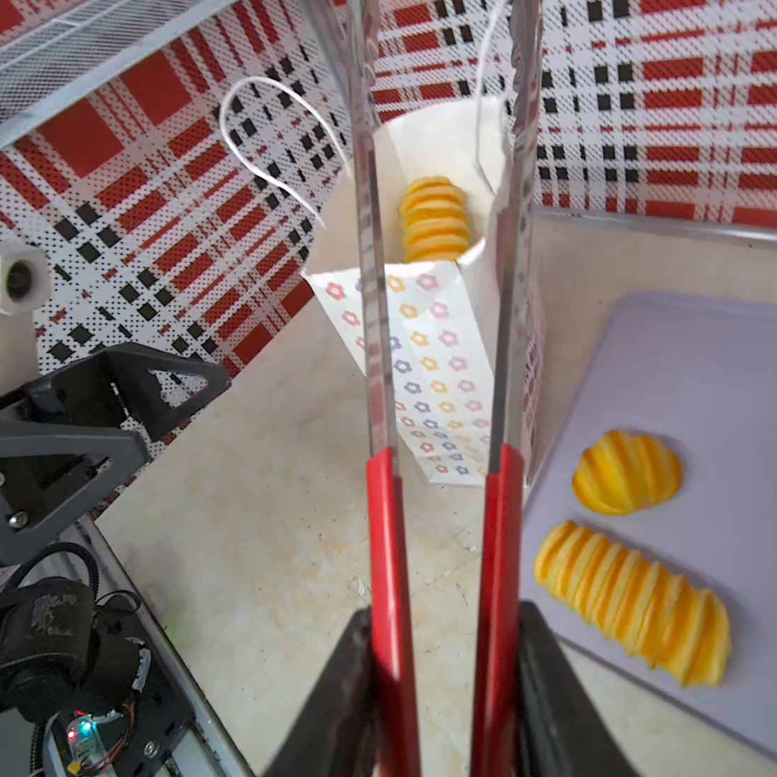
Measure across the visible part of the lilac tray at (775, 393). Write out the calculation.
Real size ≈ 37.7 cm
Edges: (703, 719), (734, 302)
Size in the image = √((734 − 703)² + (719 − 302)²) = 418 px
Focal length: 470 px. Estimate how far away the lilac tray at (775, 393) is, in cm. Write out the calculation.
Distance = focal length × real size ÷ size in the image = 470 × 37.7 ÷ 418 = 42.4 cm
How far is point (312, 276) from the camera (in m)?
0.315
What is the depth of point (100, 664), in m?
0.424
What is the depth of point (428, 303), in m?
0.312
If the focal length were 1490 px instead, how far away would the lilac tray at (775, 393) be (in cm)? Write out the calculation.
Distance = focal length × real size ÷ size in the image = 1490 × 37.7 ÷ 418 = 134.4 cm
